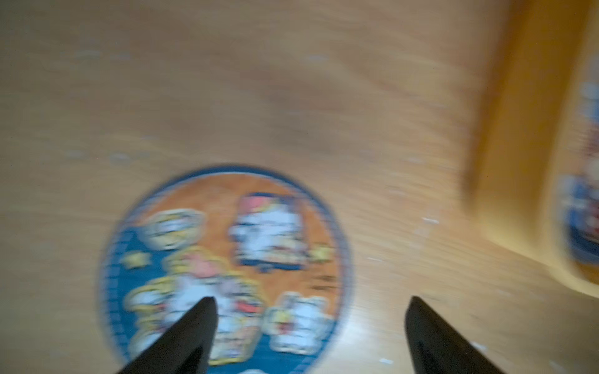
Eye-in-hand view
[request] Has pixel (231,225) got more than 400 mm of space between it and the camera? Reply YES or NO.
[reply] NO
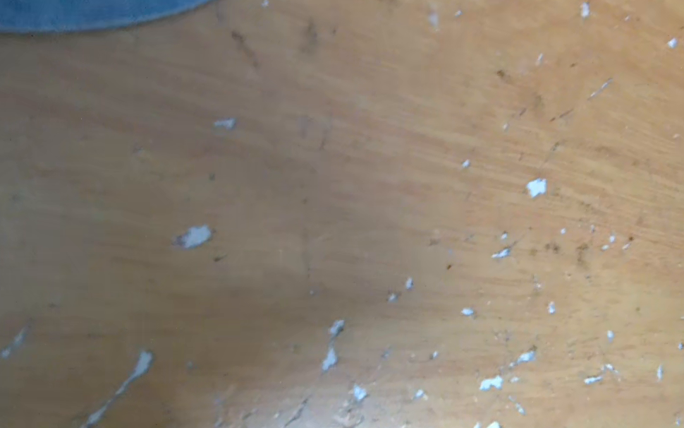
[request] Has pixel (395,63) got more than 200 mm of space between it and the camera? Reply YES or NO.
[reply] NO
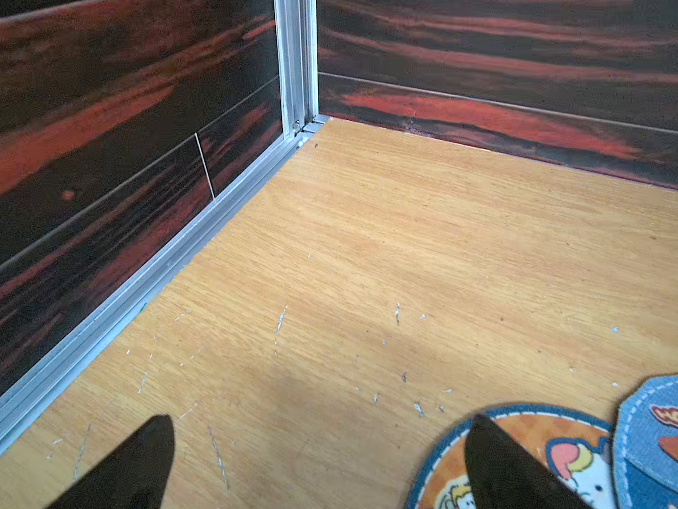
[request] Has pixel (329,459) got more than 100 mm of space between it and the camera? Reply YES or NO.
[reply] YES
